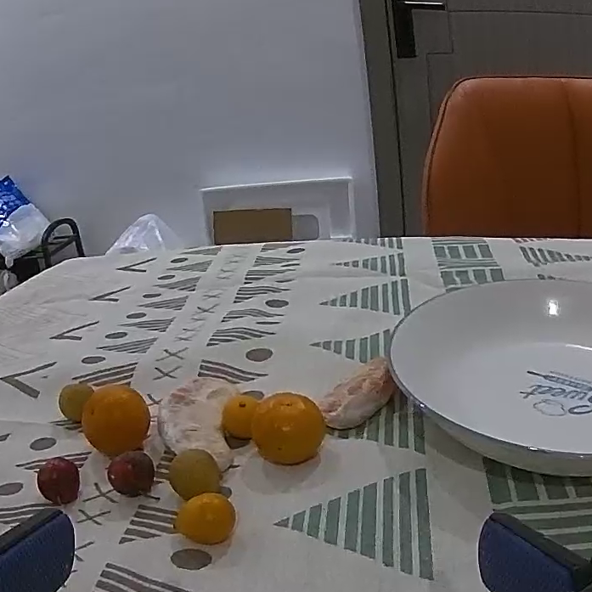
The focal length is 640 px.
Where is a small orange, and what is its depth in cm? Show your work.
Pixel: (206, 517)
Endpoints: (175, 519), (236, 519)
Size in pixels = 236 - 175 = 61 px
Real size ≈ 2.9 cm
Depth = focal length · real size / size in pixels = 640 · 2.9 / 61 = 30.4 cm
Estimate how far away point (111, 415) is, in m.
0.35
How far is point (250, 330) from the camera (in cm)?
47.1
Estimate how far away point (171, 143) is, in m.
1.86
